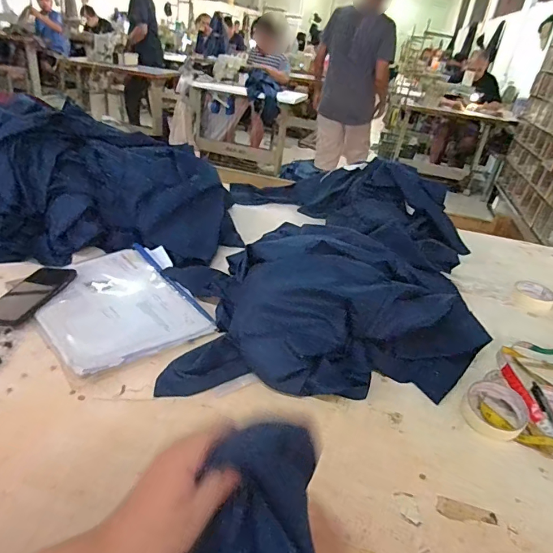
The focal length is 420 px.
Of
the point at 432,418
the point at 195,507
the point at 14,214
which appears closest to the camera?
the point at 195,507

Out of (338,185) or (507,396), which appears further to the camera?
(338,185)

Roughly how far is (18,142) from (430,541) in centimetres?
106.4

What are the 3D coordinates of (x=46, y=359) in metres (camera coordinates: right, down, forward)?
(-0.328, 0.119, 0.603)

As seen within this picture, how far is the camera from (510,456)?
0.550 m

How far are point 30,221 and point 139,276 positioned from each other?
30.8 cm

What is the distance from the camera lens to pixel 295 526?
0.923 feet

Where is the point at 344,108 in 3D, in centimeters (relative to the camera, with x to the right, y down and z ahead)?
(42.1, -104.4, 262.2)

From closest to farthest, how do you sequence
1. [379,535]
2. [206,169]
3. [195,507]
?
[195,507] < [379,535] < [206,169]

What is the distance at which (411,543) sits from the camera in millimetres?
441

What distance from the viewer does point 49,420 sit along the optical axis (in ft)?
1.741

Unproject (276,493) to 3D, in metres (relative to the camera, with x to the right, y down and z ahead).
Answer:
(0.000, 0.147, 0.285)

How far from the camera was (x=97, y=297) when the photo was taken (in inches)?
28.68

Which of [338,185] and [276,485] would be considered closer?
[276,485]

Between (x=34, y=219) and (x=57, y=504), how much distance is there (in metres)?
0.647

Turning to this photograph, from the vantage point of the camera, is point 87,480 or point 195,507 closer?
point 195,507

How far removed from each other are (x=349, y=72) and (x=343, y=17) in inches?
11.14

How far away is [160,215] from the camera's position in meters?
0.916

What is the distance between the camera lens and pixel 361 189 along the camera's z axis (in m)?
1.108

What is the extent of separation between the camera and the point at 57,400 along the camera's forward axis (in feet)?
1.818

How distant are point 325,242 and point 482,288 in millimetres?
433

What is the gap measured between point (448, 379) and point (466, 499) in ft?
0.648

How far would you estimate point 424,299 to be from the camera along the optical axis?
0.677 metres
